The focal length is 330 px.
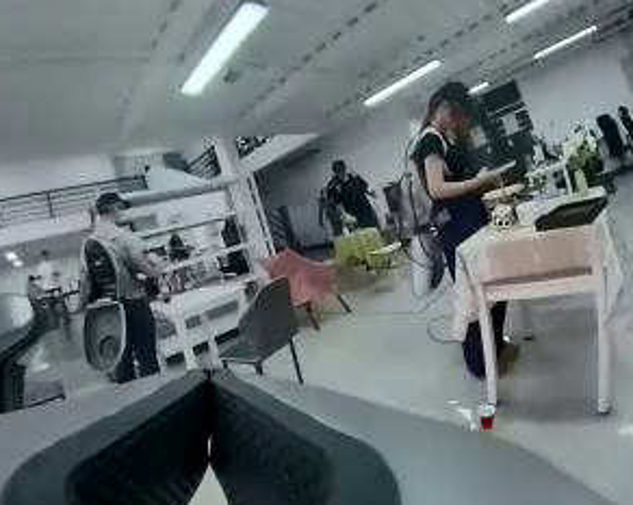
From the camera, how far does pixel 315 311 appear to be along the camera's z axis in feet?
12.985

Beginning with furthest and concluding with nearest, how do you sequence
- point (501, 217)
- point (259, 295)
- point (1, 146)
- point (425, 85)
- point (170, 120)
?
point (425, 85) → point (170, 120) → point (1, 146) → point (259, 295) → point (501, 217)

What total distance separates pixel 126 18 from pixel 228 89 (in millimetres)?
1799

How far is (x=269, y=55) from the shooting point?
10.044 feet

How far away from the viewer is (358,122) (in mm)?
5278

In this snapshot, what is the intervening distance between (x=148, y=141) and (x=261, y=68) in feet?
5.710

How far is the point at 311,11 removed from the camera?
2584 millimetres

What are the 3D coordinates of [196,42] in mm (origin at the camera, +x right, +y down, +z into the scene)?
(-940, -1812, 2338)

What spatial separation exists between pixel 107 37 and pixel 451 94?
93.31 inches

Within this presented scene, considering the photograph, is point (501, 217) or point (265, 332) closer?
point (501, 217)

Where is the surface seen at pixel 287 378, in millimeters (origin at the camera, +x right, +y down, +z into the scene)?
(-181, 904, 2349)

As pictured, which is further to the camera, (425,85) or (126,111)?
(425,85)

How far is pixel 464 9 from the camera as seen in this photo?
334.9cm

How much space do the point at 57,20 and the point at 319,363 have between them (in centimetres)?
310.4

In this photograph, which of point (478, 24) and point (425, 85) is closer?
point (478, 24)

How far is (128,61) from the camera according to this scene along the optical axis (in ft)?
7.177

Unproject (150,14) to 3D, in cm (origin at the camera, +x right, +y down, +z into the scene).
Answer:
(-109.1, -172.5, 177.5)

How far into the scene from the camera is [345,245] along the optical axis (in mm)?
4552

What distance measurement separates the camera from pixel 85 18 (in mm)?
1497

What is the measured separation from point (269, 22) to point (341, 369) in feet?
9.457

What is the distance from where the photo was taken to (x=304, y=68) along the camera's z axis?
360.1 cm

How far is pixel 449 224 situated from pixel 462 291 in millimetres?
372

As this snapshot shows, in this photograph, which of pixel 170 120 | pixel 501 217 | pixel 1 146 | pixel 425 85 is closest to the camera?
pixel 501 217
